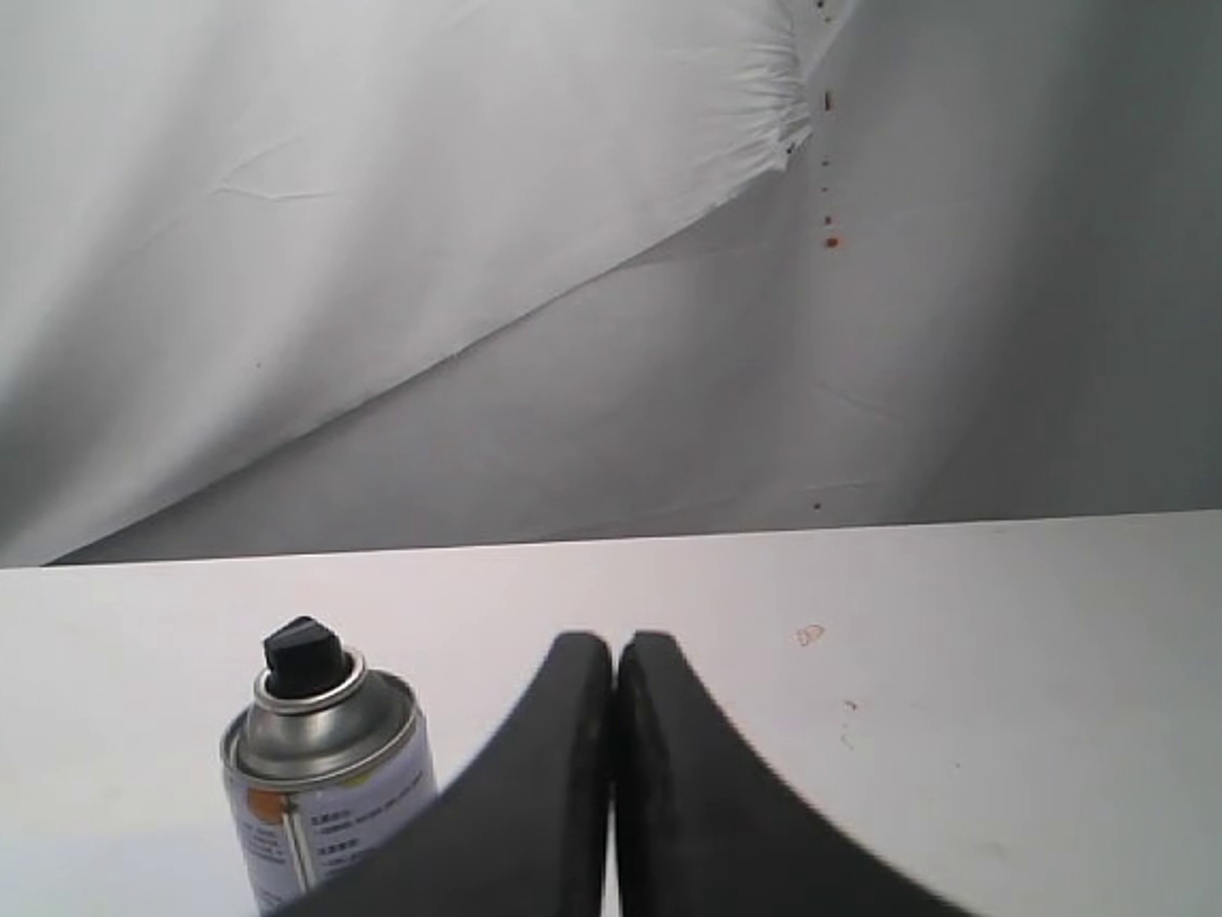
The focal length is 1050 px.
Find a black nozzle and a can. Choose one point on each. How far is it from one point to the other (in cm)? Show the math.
Black nozzle: at (306, 655), depth ≈ 30.0 cm
Can: at (329, 773), depth ≈ 28.8 cm
Difference across the image ≈ 3.1 cm
Depth difference = 30.0 - 28.8 = 1.2 cm
Total distance = √(difference across the image² + depth difference²) = √(3.1² + 1.2²) = 3.3 cm
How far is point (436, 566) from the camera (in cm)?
70.1
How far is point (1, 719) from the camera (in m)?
0.58
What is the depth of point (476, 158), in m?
0.89
